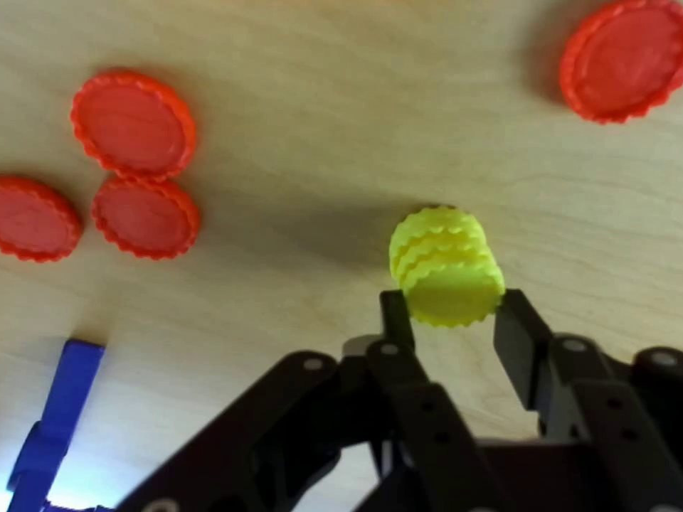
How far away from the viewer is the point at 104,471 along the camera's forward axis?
1.000 feet

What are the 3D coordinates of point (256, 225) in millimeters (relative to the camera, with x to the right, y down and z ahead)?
(-28, -10, 175)

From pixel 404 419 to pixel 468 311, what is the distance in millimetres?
73

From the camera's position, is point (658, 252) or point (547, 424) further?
point (658, 252)

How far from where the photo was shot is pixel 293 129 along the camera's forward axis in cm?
14.9

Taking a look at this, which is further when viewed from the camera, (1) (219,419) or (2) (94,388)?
(2) (94,388)

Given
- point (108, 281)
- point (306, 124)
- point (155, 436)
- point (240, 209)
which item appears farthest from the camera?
point (155, 436)

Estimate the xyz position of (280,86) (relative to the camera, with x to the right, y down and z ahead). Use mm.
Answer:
(-16, -45, 141)

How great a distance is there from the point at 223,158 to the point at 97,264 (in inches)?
2.71

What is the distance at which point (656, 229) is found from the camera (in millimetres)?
171

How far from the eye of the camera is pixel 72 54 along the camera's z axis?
0.448ft

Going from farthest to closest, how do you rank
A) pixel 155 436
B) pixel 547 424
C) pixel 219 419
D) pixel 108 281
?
pixel 155 436 → pixel 108 281 → pixel 547 424 → pixel 219 419

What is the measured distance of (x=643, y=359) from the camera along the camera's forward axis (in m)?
0.12

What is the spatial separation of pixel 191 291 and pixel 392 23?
0.12 metres

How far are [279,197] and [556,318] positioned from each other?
0.12 m

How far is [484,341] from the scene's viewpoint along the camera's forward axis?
0.706 ft

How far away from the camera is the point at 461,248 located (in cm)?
15.3

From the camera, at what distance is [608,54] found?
0.416 feet

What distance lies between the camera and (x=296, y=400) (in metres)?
0.10

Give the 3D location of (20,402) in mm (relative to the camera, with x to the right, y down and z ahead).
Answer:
(-152, 70, 254)

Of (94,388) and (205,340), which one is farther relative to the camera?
(94,388)

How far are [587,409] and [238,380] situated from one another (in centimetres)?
17.3

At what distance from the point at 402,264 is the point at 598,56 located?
76 mm
